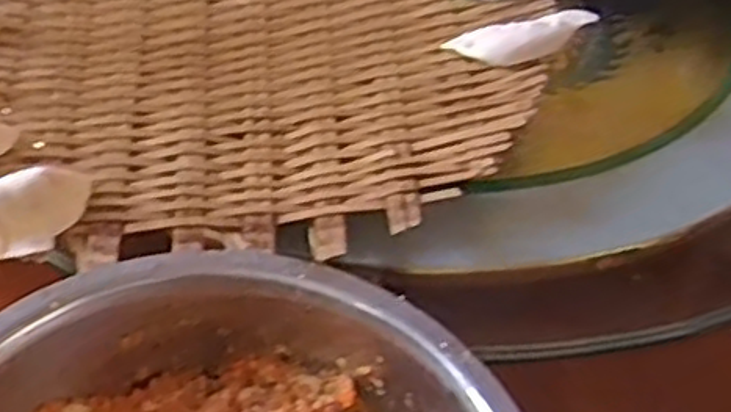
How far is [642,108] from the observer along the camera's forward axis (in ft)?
1.85

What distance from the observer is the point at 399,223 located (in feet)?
1.41

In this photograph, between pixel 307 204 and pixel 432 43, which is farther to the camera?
pixel 432 43

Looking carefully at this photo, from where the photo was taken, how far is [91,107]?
496mm

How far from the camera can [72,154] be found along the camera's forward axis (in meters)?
0.46

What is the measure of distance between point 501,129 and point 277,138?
11.5 centimetres

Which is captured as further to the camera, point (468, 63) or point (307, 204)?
point (468, 63)

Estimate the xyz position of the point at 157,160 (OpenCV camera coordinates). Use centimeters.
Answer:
(-10.5, -2.3, 46.9)

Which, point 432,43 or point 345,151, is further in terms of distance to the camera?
point 432,43

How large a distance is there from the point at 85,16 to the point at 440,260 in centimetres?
26.6

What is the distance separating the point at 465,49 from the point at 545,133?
0.07 m

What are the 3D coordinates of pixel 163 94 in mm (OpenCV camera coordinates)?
(-111, -61, 511)

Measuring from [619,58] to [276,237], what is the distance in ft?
0.89

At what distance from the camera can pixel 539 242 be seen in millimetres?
494

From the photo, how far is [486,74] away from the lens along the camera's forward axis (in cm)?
51.5

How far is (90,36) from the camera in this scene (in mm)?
546

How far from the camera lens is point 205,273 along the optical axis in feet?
1.26

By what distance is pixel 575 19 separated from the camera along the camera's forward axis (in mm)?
518

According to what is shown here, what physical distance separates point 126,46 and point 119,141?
0.300 feet

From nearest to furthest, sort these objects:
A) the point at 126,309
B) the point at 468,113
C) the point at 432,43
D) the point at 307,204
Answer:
the point at 126,309, the point at 307,204, the point at 468,113, the point at 432,43

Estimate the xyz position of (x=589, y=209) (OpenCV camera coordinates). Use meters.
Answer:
(0.118, 0.002, 0.507)

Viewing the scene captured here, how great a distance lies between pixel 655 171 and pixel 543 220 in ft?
0.26

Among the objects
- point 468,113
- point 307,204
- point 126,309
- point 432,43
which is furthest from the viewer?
point 432,43
